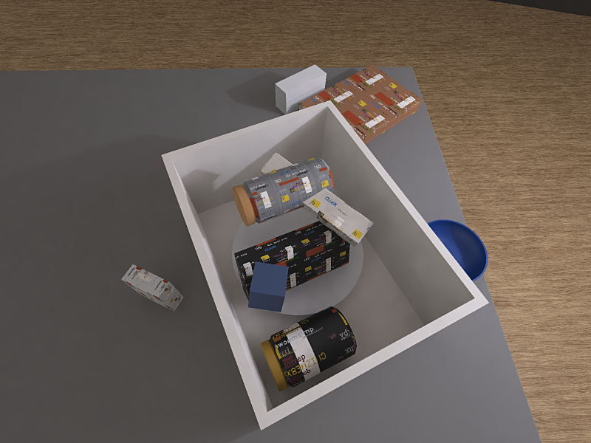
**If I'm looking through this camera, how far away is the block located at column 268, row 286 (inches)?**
approx. 17 inches

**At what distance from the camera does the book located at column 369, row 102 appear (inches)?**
approx. 30 inches

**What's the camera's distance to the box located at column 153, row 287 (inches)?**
approx. 19 inches

